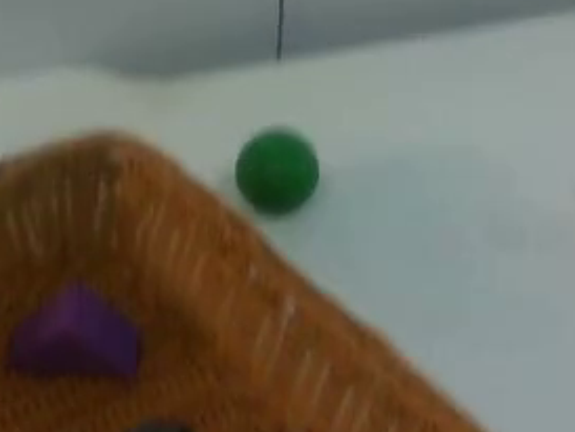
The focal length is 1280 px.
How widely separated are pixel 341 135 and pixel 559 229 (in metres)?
0.139

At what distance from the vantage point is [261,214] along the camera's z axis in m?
0.701

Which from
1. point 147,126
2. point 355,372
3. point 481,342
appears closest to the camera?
point 355,372

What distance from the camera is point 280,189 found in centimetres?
68.6

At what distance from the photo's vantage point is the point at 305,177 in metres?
0.688

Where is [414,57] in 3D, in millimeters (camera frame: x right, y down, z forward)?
(82, -102, 830)

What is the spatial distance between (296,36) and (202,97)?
10.0cm

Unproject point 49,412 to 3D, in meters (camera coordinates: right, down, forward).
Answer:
(-0.107, 0.088, 0.580)

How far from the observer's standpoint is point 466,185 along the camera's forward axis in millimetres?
728

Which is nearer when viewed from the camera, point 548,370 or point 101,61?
point 548,370

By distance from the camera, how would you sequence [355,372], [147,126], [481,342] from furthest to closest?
[147,126] → [481,342] → [355,372]

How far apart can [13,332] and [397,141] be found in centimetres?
26.4

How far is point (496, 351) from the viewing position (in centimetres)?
63.0

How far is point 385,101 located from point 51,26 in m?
0.210

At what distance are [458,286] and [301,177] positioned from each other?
0.100 meters

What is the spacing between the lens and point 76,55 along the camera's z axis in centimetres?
80.1

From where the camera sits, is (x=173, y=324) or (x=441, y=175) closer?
(x=173, y=324)

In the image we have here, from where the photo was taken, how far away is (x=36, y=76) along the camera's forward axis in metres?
0.795

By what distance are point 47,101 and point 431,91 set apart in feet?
0.778

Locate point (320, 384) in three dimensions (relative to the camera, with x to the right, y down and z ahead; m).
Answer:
(0.014, 0.073, 0.561)

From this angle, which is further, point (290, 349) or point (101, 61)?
point (101, 61)

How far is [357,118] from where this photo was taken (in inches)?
30.47

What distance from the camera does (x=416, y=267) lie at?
0.674 meters
